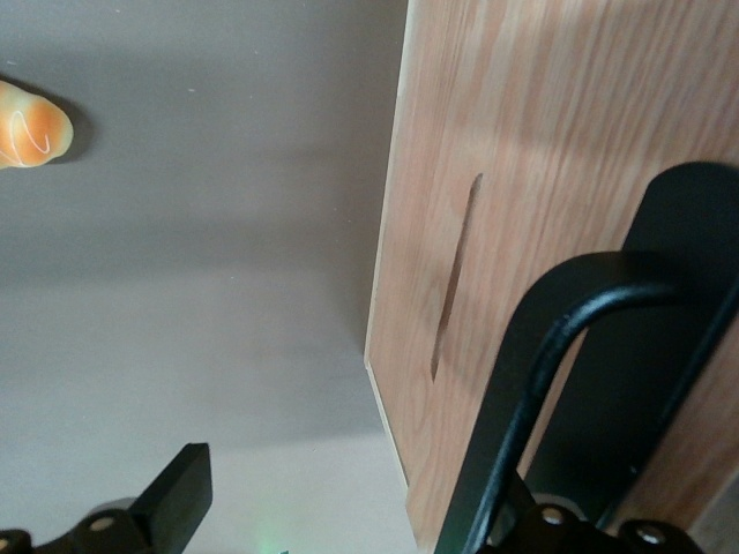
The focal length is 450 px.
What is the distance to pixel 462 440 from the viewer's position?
0.738ft

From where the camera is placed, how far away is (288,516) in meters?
0.530

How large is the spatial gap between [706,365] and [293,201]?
286 mm

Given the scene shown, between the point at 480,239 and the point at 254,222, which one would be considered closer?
the point at 480,239

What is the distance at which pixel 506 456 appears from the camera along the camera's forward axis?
0.357 ft

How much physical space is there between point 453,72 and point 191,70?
16.8 cm

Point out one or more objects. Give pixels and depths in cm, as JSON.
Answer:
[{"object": "drawer", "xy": [543, 208], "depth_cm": 15.8}]

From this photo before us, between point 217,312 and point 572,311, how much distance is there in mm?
327

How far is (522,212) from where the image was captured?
0.171 meters

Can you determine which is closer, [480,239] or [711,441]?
[711,441]

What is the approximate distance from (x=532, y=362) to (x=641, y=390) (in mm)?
36

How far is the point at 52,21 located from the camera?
0.256 meters

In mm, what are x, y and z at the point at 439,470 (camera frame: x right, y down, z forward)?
(38, 106, 254)

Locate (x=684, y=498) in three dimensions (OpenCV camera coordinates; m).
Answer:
(0.075, 0.051, 0.107)

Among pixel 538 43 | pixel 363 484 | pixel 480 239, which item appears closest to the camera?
pixel 538 43

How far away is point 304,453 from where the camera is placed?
1.576ft

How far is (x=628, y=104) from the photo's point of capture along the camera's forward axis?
0.121m

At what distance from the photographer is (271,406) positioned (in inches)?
17.21
